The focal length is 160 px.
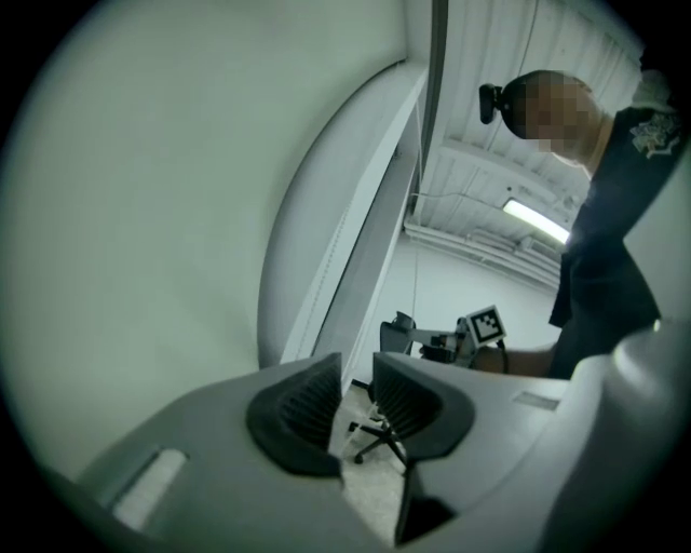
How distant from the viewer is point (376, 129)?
25.7cm

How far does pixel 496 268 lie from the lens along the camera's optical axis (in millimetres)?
2167

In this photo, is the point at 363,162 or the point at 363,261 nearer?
the point at 363,162

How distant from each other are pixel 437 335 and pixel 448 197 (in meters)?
2.19

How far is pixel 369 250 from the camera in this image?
105.3 cm

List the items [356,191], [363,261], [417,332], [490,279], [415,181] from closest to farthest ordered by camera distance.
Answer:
[356,191], [417,332], [363,261], [415,181], [490,279]

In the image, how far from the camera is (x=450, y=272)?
7.649 ft

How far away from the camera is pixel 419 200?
186.3cm

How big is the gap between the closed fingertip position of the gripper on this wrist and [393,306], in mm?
2335

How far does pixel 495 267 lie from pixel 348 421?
3028 millimetres

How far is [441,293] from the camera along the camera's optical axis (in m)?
2.28

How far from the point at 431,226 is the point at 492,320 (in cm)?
270.1

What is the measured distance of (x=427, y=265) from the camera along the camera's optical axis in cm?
241.8

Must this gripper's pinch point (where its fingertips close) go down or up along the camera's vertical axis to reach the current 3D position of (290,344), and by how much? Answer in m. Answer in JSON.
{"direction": "down", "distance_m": 0.030}

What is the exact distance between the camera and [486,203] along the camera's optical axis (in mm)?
1596

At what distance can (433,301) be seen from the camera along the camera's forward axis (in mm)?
2258

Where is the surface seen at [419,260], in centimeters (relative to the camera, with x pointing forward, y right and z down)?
(245.4, 108.0, -21.2)

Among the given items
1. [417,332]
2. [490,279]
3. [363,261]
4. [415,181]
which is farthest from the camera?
[490,279]

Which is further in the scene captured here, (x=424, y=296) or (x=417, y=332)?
(x=424, y=296)

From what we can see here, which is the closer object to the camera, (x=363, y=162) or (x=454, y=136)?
(x=363, y=162)

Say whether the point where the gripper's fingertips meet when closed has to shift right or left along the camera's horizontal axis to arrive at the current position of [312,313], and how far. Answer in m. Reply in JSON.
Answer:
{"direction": "left", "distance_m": 0.060}

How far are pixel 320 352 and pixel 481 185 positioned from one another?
2291mm

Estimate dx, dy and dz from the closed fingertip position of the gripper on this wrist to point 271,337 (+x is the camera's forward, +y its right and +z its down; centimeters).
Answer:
(6.3, -10.2, 2.1)

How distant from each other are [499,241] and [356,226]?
111.16 inches

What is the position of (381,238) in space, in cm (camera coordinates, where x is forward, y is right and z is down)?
(106.5, 20.4, -24.3)

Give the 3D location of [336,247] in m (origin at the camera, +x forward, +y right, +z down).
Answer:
(0.222, -0.021, -0.037)

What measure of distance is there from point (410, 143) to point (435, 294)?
6.542 feet
